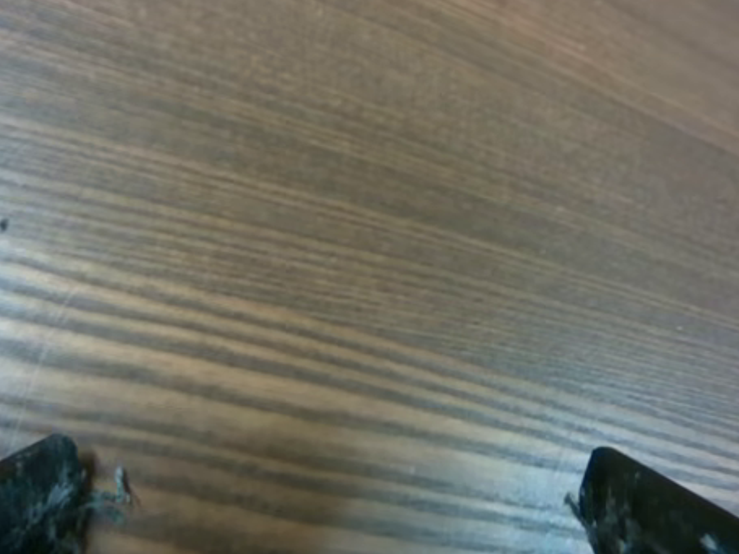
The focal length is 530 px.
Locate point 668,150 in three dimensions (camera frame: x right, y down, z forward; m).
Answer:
(0.118, -0.050, 0.214)

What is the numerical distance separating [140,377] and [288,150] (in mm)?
68

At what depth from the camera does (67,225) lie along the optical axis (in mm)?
109

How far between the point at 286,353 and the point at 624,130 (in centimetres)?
16.1

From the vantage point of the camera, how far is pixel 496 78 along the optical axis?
7.21 inches

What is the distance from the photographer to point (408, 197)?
0.151m

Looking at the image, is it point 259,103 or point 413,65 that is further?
point 413,65

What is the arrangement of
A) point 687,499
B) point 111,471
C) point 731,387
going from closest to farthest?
point 687,499
point 111,471
point 731,387

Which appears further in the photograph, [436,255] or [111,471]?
[436,255]

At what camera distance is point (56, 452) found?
8.4 cm

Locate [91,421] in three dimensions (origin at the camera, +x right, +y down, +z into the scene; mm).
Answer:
(-55, 28, 100)

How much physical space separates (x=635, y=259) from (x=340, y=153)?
0.110m

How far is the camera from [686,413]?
173 millimetres

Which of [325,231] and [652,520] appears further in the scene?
[325,231]

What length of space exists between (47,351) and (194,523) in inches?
1.77

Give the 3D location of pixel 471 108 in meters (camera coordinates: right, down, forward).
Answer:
(0.033, -0.055, 0.173)

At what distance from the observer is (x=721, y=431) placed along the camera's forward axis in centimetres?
17.8

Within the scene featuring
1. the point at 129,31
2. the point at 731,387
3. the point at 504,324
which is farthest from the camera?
the point at 731,387

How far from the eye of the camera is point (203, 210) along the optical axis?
0.123 metres

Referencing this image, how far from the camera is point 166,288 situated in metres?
0.114

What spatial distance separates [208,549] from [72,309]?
56 millimetres

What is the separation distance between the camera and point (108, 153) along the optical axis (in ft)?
0.386

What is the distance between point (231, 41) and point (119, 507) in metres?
0.117
